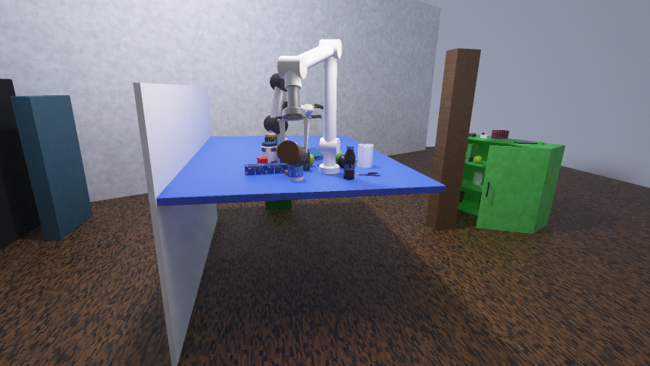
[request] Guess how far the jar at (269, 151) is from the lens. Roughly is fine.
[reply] 1.6 m
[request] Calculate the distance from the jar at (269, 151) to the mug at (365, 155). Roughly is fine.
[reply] 0.5 m
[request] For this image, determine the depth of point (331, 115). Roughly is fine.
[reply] 1.4 m
